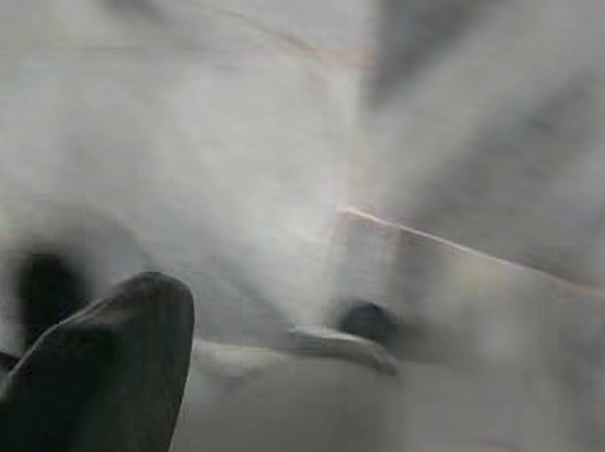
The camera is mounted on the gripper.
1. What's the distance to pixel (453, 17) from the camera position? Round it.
62 centimeters.
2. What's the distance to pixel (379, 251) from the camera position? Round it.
63 centimeters.
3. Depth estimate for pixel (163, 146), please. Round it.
66 centimeters.
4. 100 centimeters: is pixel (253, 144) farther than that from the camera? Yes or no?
No.
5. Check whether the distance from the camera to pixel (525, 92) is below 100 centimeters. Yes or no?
Yes.
